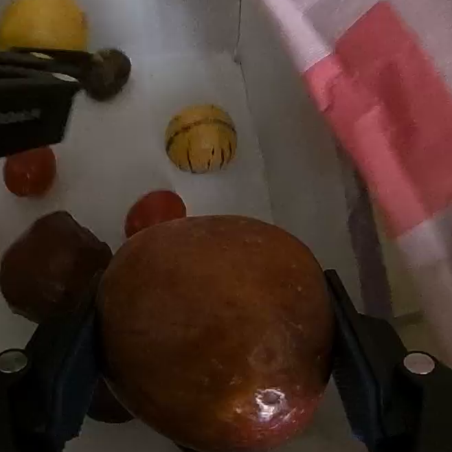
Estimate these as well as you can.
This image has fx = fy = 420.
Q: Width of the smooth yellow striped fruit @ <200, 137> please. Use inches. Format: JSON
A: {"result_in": 1.8}
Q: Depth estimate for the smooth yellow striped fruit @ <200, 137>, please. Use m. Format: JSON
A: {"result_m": 0.259}
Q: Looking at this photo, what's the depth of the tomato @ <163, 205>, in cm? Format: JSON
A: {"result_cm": 25.0}
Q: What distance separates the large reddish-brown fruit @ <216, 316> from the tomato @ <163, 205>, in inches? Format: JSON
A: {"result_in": 6.7}
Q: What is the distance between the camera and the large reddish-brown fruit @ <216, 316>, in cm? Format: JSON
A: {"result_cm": 8.4}
